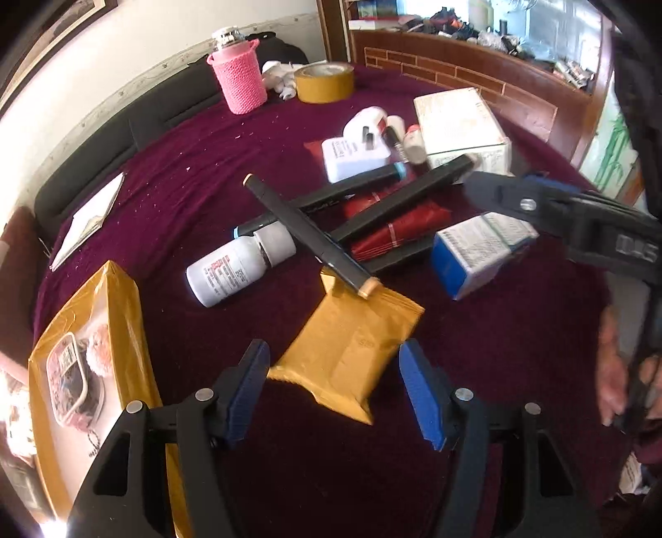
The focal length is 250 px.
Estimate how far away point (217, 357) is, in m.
0.155
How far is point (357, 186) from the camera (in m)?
0.175
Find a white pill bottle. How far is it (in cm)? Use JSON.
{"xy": [242, 260], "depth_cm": 16.1}
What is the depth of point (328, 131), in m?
0.287
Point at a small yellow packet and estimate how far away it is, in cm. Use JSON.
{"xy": [343, 348], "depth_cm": 12.7}
